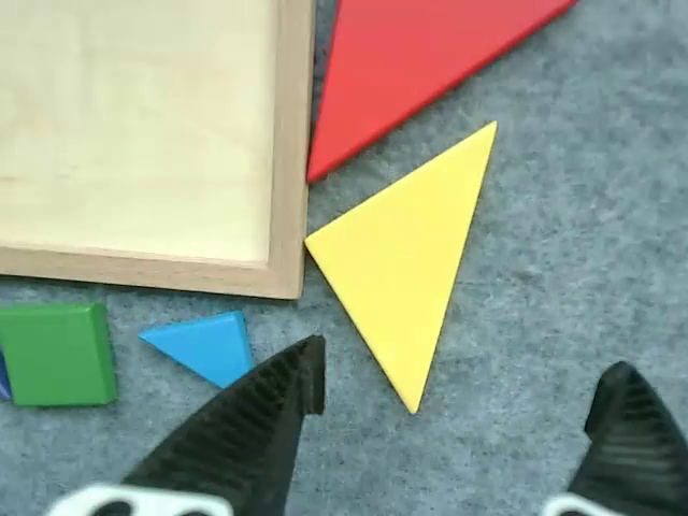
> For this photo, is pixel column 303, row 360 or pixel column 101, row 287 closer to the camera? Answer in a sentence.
The nearer one is pixel column 303, row 360.
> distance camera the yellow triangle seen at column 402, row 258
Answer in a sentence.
The depth is 15.0 cm.
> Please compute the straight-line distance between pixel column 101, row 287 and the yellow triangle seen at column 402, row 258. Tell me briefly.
About 10.5 cm apart.
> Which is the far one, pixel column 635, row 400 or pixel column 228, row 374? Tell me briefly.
Farther: pixel column 228, row 374
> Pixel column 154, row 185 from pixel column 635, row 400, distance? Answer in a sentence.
It's about 14.4 cm.
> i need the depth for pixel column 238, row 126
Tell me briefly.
Maybe 15.0 cm.
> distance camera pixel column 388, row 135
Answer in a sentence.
That's 15.3 cm.
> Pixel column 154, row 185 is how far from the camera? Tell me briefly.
Roughly 15.7 cm from the viewpoint.
